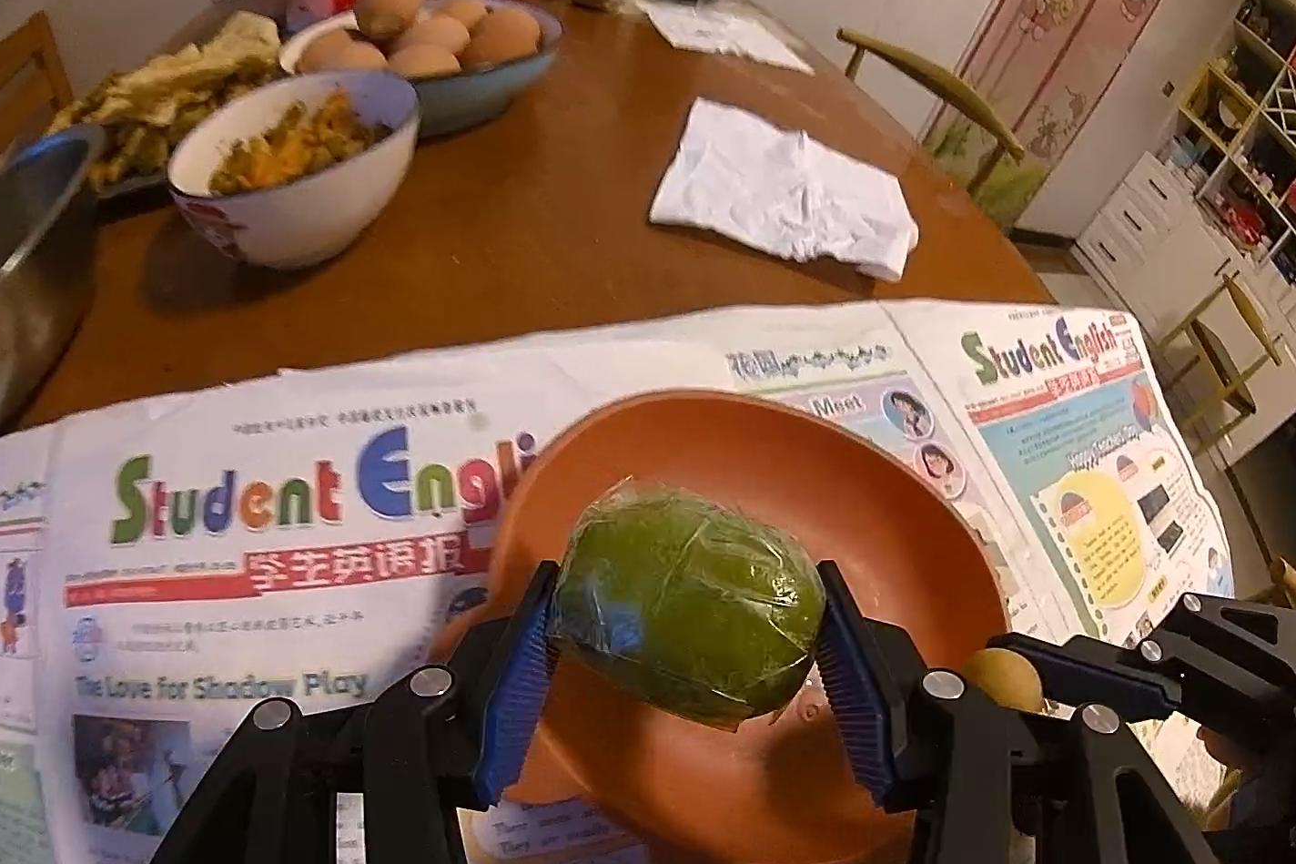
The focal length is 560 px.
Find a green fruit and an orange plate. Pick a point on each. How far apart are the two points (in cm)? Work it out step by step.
Green fruit: pixel (686, 601), depth: about 9.4 cm
Orange plate: pixel (763, 807), depth: about 12.7 cm
Offset across the image: about 7.4 cm
Depth offset = 12.7 - 9.4 = 3.3 cm
Total distance = sqrt(offset across the image^2 + depth offset^2) = sqrt(7.4^2 + 3.3^2) = 8.1 cm
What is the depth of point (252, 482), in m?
0.136
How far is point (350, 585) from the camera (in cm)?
13.4
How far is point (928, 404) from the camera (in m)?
0.239
